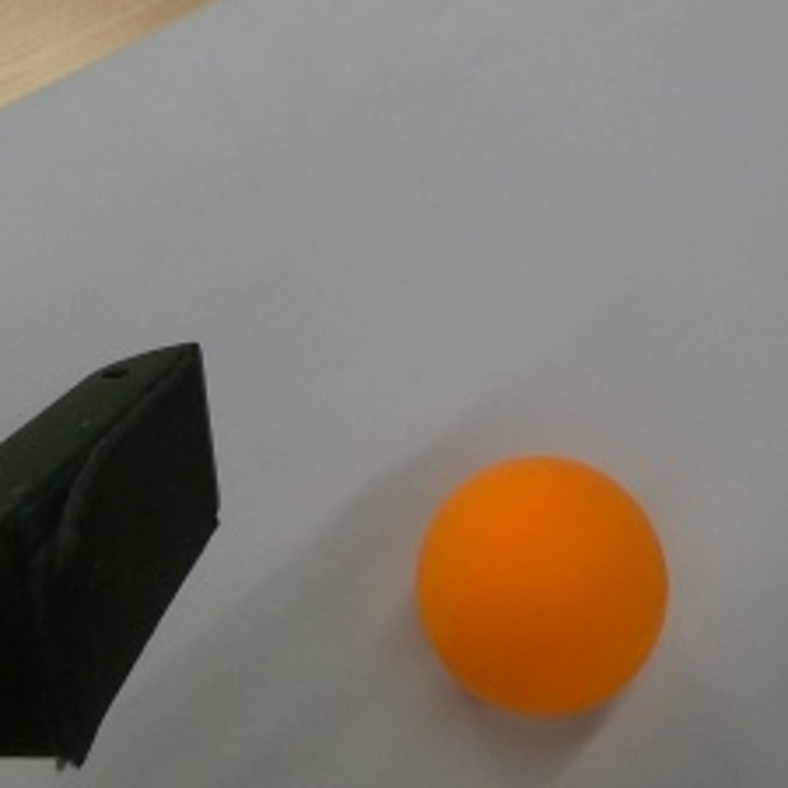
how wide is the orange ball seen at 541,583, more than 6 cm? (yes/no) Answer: no
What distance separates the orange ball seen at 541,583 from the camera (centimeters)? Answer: 11.0 cm
